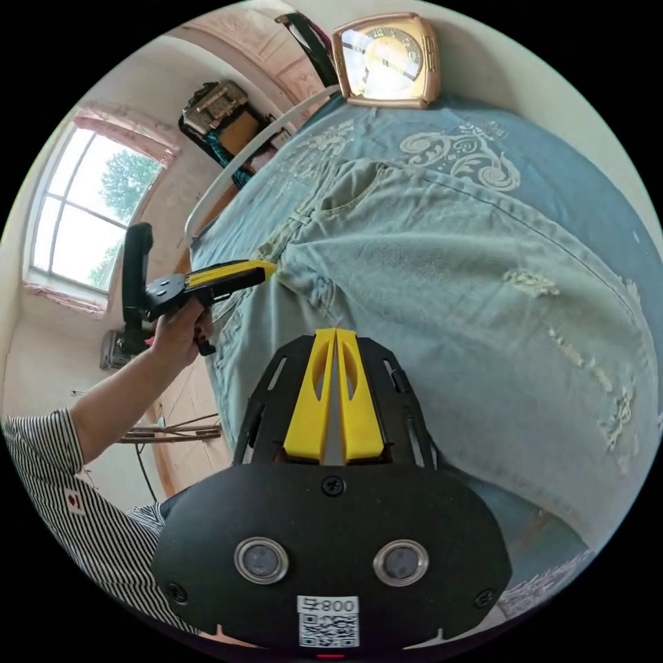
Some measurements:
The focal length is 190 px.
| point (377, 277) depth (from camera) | 27.0 cm |
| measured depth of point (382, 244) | 28.3 cm |
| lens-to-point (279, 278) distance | 37.5 cm |
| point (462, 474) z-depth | 17.6 cm |
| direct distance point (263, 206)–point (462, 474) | 80.1 cm |
